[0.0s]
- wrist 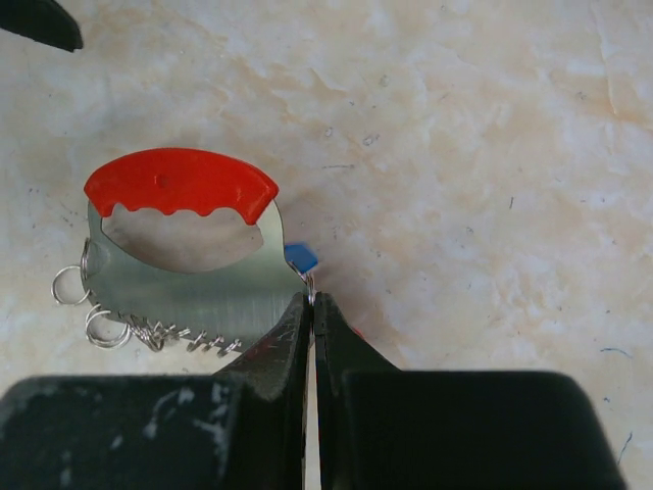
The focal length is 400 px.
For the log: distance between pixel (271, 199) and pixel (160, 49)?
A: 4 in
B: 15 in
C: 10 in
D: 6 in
D
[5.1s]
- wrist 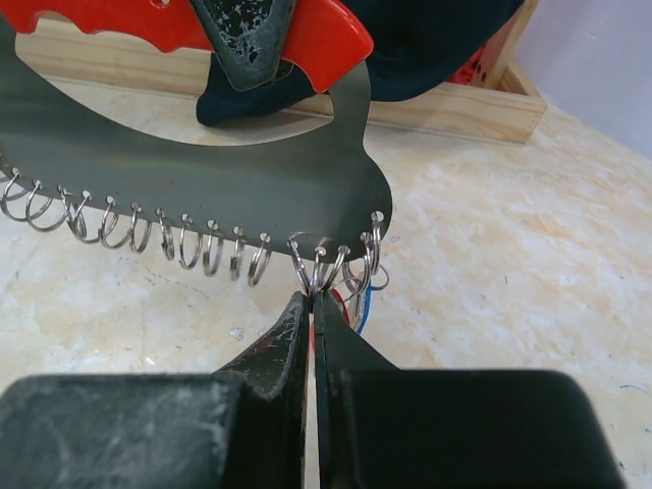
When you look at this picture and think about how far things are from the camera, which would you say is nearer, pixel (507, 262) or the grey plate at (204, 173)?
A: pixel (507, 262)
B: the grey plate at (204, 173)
B
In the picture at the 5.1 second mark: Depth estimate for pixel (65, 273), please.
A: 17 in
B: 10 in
B
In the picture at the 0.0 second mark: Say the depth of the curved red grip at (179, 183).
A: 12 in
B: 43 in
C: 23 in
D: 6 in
D
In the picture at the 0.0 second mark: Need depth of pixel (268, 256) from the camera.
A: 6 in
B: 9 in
A
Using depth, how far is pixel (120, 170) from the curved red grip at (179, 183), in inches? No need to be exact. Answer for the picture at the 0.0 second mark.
1 in
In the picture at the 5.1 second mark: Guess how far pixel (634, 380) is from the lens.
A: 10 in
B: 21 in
A
